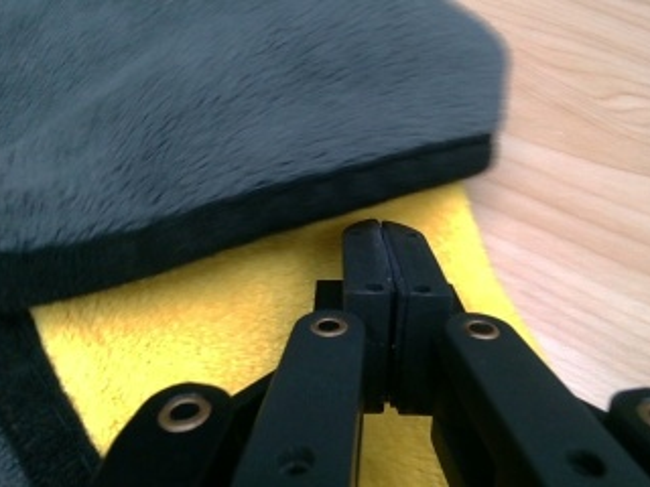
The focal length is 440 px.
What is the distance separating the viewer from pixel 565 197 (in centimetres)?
13.4

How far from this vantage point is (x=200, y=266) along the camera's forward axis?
9.5 centimetres

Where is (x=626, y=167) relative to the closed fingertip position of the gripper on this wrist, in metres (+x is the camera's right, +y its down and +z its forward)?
(0.087, -0.032, 0.030)

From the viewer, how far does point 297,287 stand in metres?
0.095

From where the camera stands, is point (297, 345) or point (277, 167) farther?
point (277, 167)

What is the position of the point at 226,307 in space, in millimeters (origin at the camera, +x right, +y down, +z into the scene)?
(-20, 13, 91)

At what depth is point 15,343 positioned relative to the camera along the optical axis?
0.083 meters

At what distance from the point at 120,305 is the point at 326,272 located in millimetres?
43

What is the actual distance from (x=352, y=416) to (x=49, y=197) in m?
0.078

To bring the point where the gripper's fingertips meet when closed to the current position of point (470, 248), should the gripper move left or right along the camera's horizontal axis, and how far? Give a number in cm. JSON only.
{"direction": "right", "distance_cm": 2.4}

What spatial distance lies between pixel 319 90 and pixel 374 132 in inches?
0.70

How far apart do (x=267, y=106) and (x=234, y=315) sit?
1.90 inches

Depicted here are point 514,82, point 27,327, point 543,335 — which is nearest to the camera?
point 27,327

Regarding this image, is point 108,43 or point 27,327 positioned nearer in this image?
point 27,327

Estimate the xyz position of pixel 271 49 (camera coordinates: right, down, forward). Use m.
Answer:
(-0.013, -0.049, 0.112)

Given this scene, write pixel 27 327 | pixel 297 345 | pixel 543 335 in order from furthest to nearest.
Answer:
pixel 543 335
pixel 27 327
pixel 297 345

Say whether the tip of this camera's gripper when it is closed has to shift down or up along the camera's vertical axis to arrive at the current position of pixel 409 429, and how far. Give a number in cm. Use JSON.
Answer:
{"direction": "down", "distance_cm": 3.1}

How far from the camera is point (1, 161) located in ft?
0.319

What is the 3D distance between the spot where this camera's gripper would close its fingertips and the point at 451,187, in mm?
38

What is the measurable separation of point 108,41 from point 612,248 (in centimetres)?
15.4

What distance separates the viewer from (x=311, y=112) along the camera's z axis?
4.04 inches

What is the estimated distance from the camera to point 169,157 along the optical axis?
0.096 metres

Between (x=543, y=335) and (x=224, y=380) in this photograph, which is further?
(x=543, y=335)

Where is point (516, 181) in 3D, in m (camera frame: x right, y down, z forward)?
(0.060, -0.019, 0.136)

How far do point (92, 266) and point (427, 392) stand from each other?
68mm

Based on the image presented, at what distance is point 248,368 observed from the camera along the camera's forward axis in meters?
0.086

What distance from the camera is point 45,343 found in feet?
0.284
